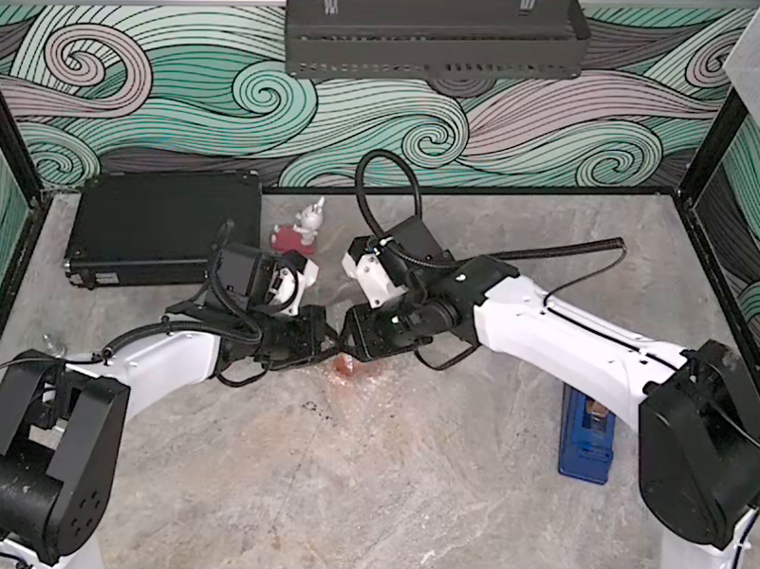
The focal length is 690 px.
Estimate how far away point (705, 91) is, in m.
1.12
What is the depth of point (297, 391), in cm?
98.3
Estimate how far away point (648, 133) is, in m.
1.20
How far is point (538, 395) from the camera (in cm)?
97.7
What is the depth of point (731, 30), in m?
1.03
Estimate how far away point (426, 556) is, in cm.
84.1
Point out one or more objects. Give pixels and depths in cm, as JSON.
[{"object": "black hard case", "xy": [122, 232], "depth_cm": 116.3}]
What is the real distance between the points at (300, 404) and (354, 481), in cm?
13.3
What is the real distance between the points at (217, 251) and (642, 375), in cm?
44.6
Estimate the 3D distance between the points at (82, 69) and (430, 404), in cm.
74.3
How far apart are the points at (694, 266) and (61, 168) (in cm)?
110.2
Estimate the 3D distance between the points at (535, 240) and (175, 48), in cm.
66.1
